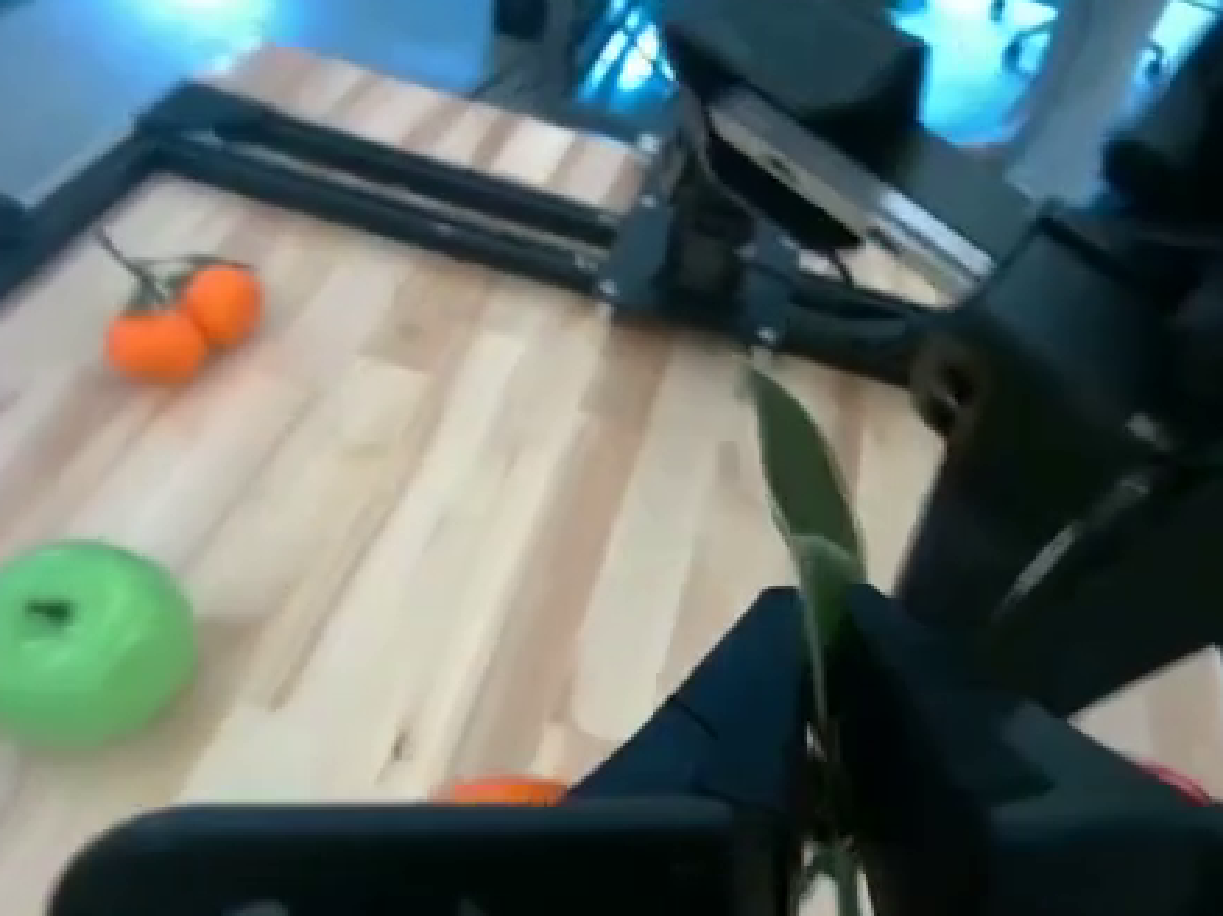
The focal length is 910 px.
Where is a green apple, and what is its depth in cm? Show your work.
Position in the image: (73, 624)
Endpoints: (72, 543), (72, 747)
Size in the image = 747 − 543 = 204 px
Actual size ≈ 7.6 cm
Distance = focal length × actual size / size in the image = 910 × 7.6 / 204 = 33.9 cm
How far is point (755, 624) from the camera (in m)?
0.093
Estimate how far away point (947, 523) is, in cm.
12.7
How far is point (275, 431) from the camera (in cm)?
48.2
